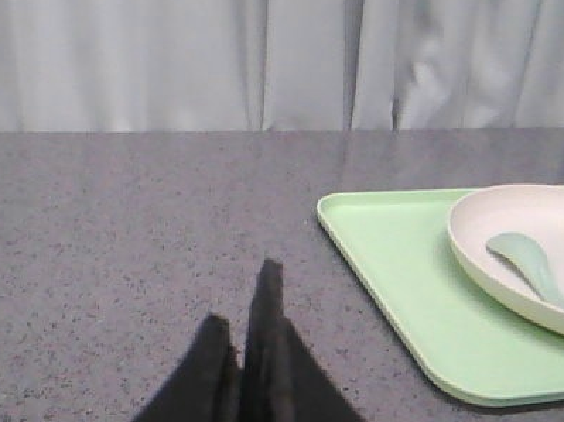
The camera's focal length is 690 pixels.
> Tell me the distance from the viewpoint to point (x=427, y=345). Use centimeters. Reply in plain English.
Point (x=427, y=345) lies at roughly 44.0 centimeters from the camera.
> If I'm looking through this camera, how far away is point (x=550, y=350) in centimeters? Reply in plain English.
The z-distance from the camera to point (x=550, y=350) is 44.9 centimeters.
> Which one is less deep in the scene, point (x=156, y=78) or point (x=441, y=319)? Reply in plain English.
Of point (x=156, y=78) and point (x=441, y=319), the lower depth value goes to point (x=441, y=319).
> How far off is point (x=204, y=374) from whoever took this picture in centimeters? Reply in plain English.
The depth of point (x=204, y=374) is 9.8 centimeters.
> Distance of point (x=479, y=404) from the lens in centimeters? Reply in plain English.
The distance from the camera to point (x=479, y=404) comes out to 39.3 centimeters.
> How far is point (x=441, y=319) from point (x=204, y=374) in centimeters? Reply in plain English.
The distance of point (x=441, y=319) from point (x=204, y=374) is about 39.3 centimeters.
> Point (x=132, y=352) — depth in centimeters? Reply in plain English.
Measured from the camera, point (x=132, y=352) is 41.3 centimeters away.
